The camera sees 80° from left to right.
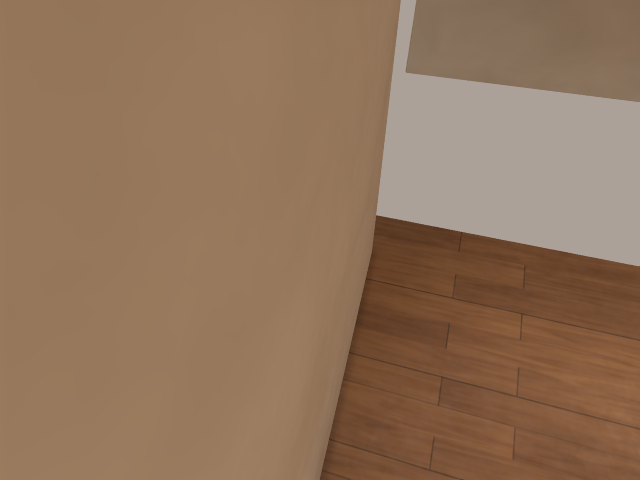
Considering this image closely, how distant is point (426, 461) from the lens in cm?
164.7

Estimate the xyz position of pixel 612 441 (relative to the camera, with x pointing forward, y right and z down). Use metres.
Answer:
(1.621, 1.250, 0.861)

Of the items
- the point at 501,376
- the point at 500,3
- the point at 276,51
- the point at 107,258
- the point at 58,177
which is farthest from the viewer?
the point at 500,3

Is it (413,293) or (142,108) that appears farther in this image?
(413,293)

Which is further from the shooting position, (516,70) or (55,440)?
(516,70)

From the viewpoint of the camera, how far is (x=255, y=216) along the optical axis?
228 millimetres

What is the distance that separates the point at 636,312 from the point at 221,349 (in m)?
2.270

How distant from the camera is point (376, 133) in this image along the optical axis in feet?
2.902

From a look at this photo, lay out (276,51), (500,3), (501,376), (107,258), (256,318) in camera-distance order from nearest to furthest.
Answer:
(107,258) < (276,51) < (256,318) < (501,376) < (500,3)

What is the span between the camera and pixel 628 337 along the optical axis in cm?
178.2

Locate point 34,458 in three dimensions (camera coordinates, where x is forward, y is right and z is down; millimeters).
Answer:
(103, -77, 59)

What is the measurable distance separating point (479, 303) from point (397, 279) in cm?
41.8

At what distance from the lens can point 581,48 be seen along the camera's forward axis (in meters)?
2.108

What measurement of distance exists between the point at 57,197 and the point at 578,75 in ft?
9.384

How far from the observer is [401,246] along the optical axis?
206.0cm

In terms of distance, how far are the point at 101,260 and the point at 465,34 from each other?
2585 mm

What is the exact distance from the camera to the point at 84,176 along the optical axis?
99 mm

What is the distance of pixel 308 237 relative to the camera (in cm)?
38.8

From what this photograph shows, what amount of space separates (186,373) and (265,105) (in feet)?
0.472

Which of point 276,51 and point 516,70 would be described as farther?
point 516,70

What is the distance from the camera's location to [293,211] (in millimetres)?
310

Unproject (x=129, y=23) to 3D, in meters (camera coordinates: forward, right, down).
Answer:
(0.103, -0.052, -0.059)

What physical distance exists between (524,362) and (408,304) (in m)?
0.584
